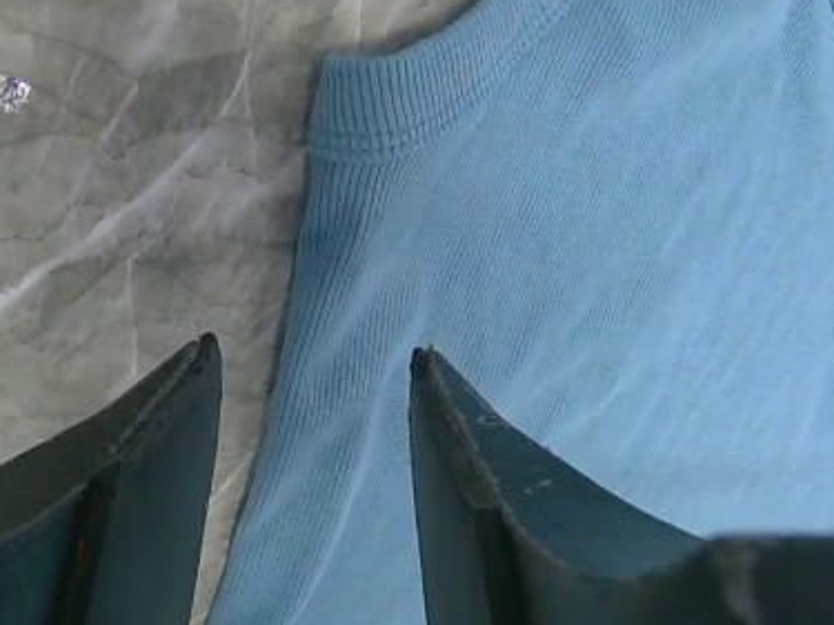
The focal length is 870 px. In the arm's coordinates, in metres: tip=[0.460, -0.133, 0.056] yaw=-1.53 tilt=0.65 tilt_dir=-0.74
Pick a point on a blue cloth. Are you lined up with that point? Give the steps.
Blue cloth: pixel (703, 190)
Going straight down, the gripper lands at: (228, 273)
Gap right in the picture ≈ 0.136 m
Gap up in the picture ≈ -0.003 m
Picture right, in the arm's axes = (cos(yaw), sin(yaw)) = (cos(-1.53), sin(-1.53)) = (0.041, -0.999)
Picture up, in the arm's axes = (-sin(yaw), cos(yaw)) = (0.999, 0.041)
Move = gap right × picture right + gap up × picture up = 0.136 × (0.041, -0.999) + (-0.003) × (0.999, 0.041) = (0.003, -0.136) m
Target = tip + move = (0.460, -0.133) + (0.003, -0.136) = (0.463, -0.269) m
Length of the move = √(0.003² + (-0.136)²) = 0.136 m
Lined up (within 0.02 m)? 0.136 ≥ 0.02, so no
